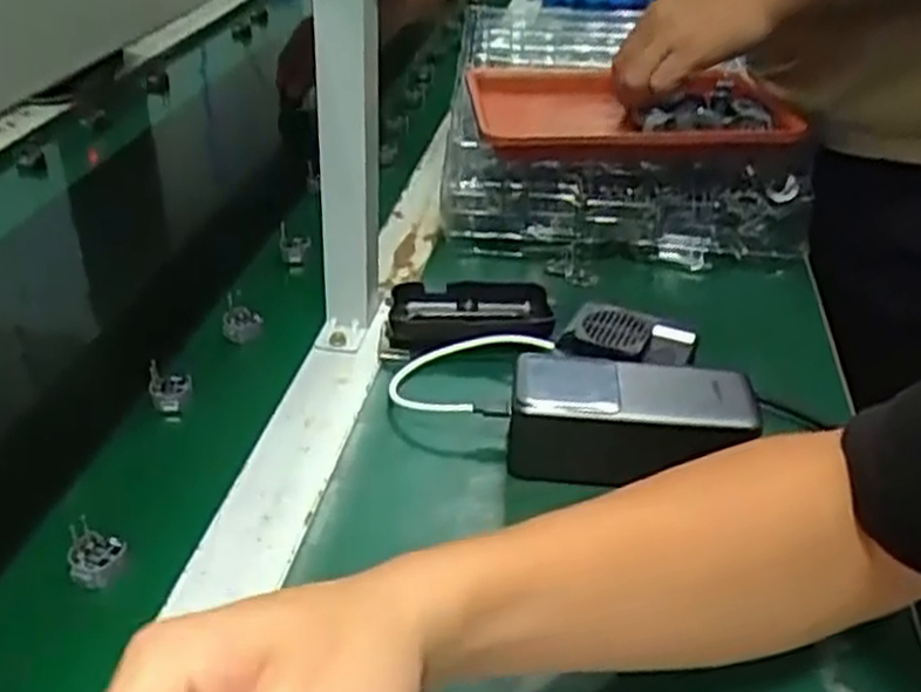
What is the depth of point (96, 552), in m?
0.430
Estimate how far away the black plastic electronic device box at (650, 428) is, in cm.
49.4
